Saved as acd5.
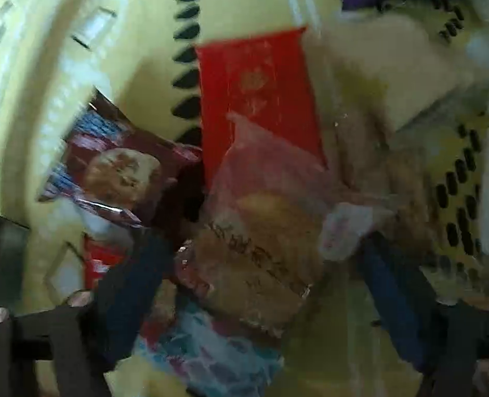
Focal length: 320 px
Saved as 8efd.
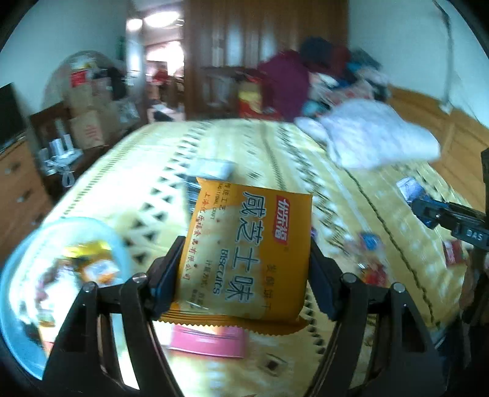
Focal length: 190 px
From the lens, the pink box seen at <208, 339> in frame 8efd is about 0.223 metres away.
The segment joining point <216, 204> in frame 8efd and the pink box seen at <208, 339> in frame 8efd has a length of 0.254 metres.
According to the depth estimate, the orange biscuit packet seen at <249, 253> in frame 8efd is 0.087 metres from the camera.
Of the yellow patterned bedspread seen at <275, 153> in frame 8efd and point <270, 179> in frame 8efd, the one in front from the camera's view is point <270, 179> in frame 8efd.
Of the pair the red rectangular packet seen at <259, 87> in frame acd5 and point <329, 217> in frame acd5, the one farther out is the red rectangular packet seen at <259, 87> in frame acd5.
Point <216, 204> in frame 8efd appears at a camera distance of 0.099 metres.
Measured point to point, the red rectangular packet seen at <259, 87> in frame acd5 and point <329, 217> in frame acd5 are 0.075 metres apart.
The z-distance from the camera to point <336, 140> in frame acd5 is 0.129 metres.
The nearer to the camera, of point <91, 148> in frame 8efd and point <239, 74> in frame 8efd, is point <91, 148> in frame 8efd.
